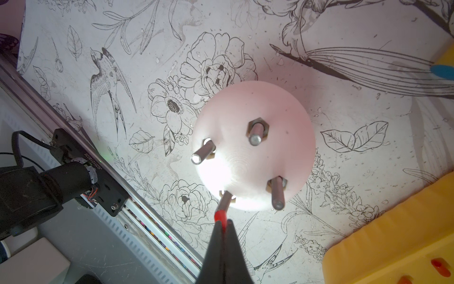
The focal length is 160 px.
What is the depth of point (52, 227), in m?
0.437
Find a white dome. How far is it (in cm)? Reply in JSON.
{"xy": [253, 147], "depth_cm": 11.0}
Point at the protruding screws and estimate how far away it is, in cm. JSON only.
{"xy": [227, 199], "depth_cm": 11.8}
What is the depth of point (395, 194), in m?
0.193
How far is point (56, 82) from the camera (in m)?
0.306
